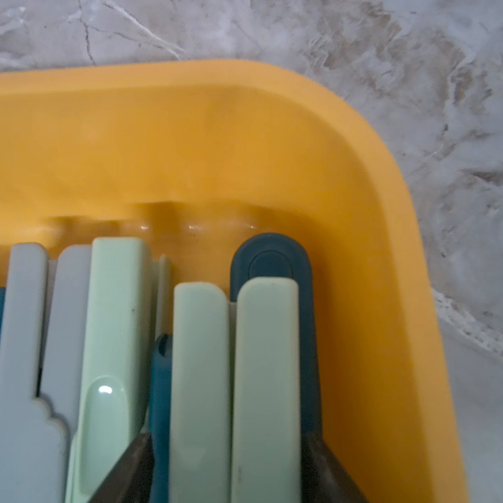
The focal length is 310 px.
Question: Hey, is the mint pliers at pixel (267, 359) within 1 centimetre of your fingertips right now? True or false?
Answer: false

